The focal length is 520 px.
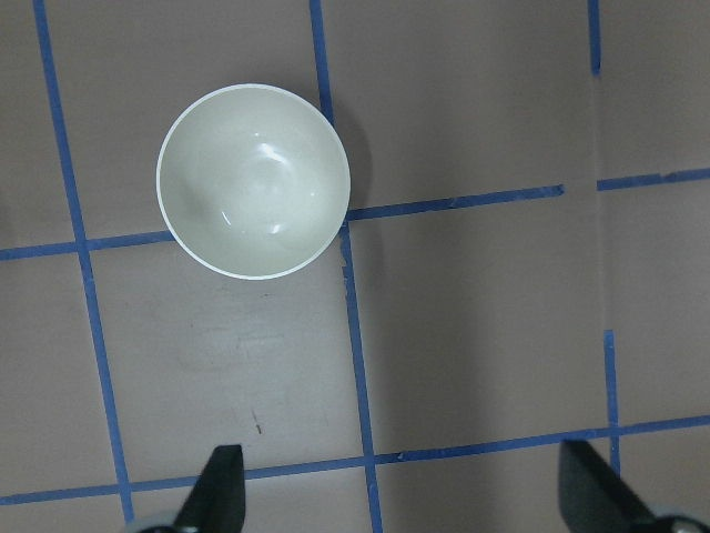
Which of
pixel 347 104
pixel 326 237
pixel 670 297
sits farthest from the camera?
pixel 670 297

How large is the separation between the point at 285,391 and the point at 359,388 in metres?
0.073

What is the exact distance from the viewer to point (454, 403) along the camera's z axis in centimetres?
51.3

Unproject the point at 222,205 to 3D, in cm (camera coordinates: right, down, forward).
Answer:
(-13.1, -5.5, 48.0)

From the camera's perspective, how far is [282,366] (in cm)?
50.5

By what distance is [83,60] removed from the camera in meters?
0.455

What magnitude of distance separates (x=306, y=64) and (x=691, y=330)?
0.444 metres

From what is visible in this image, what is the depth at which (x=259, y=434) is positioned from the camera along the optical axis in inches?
20.29

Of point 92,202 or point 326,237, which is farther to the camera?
point 92,202

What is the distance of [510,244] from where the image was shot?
48.7 cm

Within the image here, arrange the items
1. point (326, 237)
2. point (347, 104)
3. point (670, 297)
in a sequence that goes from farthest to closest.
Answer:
point (670, 297) → point (347, 104) → point (326, 237)

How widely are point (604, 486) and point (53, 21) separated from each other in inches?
20.96

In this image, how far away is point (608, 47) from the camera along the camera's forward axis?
18.01 inches

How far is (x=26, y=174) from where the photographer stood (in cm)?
47.1

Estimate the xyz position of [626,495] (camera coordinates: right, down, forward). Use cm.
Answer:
(5.8, 5.1, 11.4)

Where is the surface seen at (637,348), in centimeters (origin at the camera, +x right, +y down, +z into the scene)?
(26.7, 8.1, 50.6)

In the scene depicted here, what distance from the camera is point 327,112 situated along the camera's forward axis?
0.468 metres

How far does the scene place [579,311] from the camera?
0.499m

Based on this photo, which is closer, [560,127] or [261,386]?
[560,127]

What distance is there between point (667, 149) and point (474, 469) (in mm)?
357

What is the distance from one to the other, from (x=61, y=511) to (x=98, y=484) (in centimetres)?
5.0

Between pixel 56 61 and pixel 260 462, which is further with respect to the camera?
pixel 260 462
